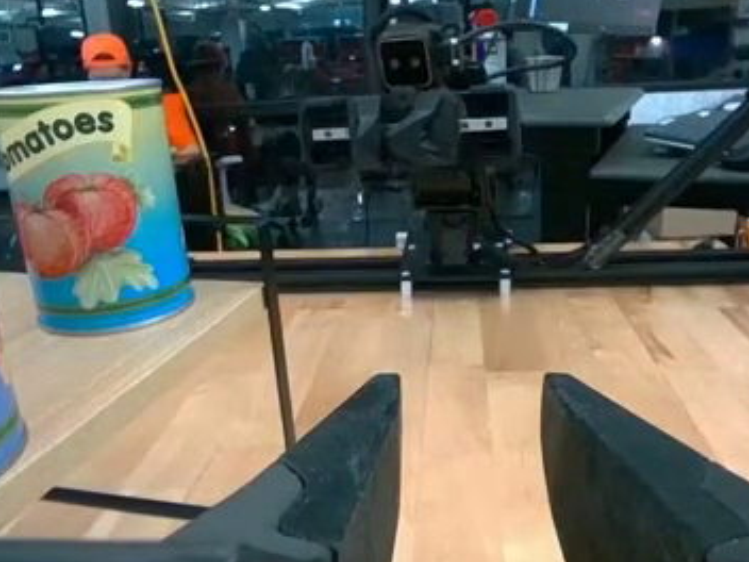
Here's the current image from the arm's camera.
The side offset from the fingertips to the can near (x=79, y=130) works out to 0.13 metres to the left.
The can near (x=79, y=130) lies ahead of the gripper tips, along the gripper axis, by 0.16 metres.
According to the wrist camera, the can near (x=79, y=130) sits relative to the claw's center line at 0.02 metres up.
